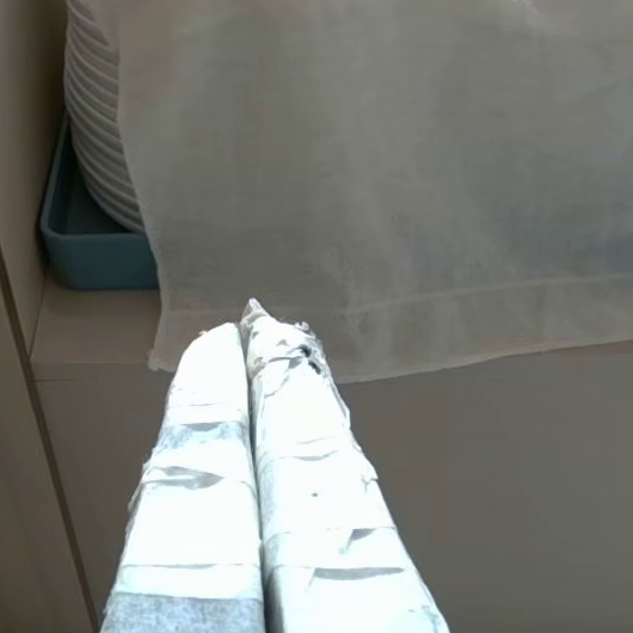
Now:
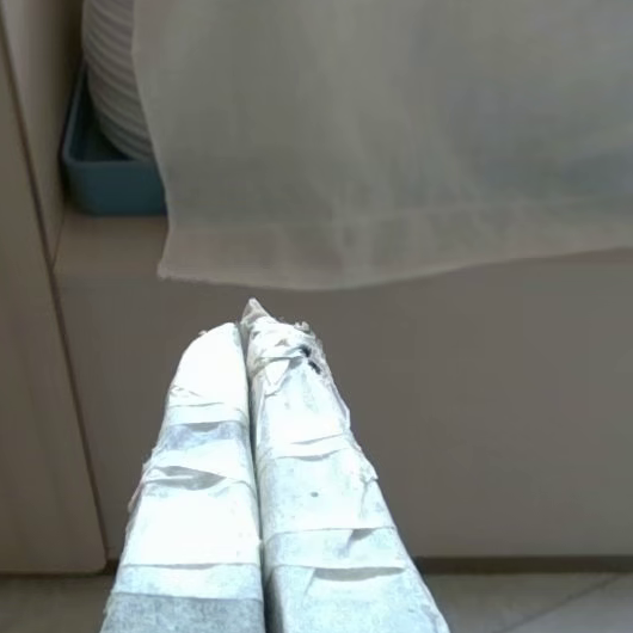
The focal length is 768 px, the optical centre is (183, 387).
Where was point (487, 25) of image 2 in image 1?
[529, 88]
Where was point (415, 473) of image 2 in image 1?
[433, 558]
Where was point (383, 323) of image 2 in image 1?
[404, 412]
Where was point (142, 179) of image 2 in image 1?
[132, 252]
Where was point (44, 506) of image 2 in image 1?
[27, 592]
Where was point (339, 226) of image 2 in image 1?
[356, 311]
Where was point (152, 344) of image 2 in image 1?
[143, 433]
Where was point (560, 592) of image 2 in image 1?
out of view
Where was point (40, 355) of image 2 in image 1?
[16, 446]
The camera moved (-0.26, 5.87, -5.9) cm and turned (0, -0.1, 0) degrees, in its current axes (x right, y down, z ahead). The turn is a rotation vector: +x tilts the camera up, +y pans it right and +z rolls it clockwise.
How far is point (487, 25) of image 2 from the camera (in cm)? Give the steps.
Match in image 1: (529, 88)
Lens distortion: small
Corrected for the turn = (529, 88) rotated by (0, 0.1, 0) degrees = (531, 88)
Disparity in y = 88 - 25 = 63 px
Pixels from centre = 88 - 387 = -299 px
Depth = (focal length × move down - pixels from centre × move ahead) / disparity = (768 × 5.87 - (-299) × (-5.9)) / 63 = (4508.16 - 1764.1) / 63 = 2744.06 / 63 = 43.6 cm
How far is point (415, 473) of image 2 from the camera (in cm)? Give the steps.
Match in image 1: (433, 558)
Lens distortion: small
Corrected for the turn = (433, 558) rotated by (0, 0.1, 0) degrees = (434, 558)
Disparity in y = 558 - 473 = 85 px
Pixels from centre = 558 - 387 = 171 px
Depth = (focal length × move down - pixels from centre × move ahead) / disparity = (768 × 5.87 - 171 × (-5.9)) / 85 = (4508.16 - (-1008.9)) / 85 = 5517.06 / 85 = 64.9 cm
